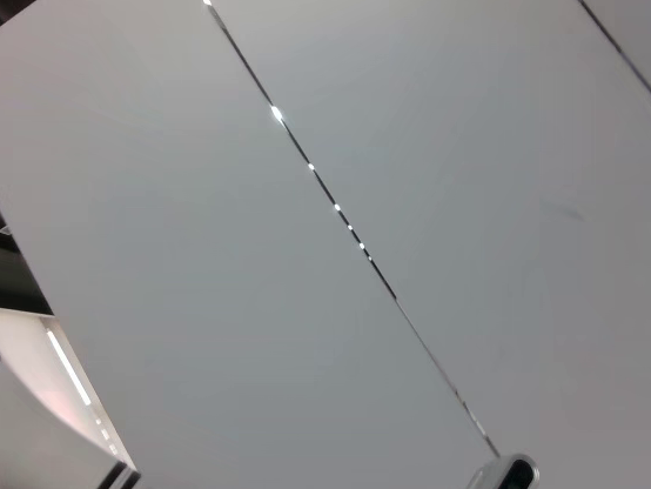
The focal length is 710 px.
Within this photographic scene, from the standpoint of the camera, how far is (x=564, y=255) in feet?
2.828

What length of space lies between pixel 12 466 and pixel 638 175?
0.743m

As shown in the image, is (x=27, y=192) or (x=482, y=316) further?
(x=27, y=192)

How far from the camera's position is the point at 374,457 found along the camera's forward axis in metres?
0.847

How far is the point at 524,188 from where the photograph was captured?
0.882 m

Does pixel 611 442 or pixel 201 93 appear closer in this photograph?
pixel 611 442

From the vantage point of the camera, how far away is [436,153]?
90.2cm

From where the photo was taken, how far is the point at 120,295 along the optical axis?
3.008ft

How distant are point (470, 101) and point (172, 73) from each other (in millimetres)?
398

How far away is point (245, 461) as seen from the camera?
2.836ft

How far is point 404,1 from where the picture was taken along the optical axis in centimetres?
94.0

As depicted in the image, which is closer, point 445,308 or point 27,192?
point 445,308

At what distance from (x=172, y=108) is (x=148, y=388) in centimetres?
36.7

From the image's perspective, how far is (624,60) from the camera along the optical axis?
2.929ft

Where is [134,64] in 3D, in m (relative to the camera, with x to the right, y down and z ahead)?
(-0.259, -0.245, 0.970)

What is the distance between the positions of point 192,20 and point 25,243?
0.373 metres

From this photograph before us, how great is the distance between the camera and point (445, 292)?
87.0 cm

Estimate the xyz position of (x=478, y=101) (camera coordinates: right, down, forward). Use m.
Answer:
(0.195, -0.181, 0.907)

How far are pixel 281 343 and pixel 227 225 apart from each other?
16.8 cm

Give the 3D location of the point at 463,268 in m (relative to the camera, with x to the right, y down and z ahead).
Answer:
(0.169, 0.030, 0.873)

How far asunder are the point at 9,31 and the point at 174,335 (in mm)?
494
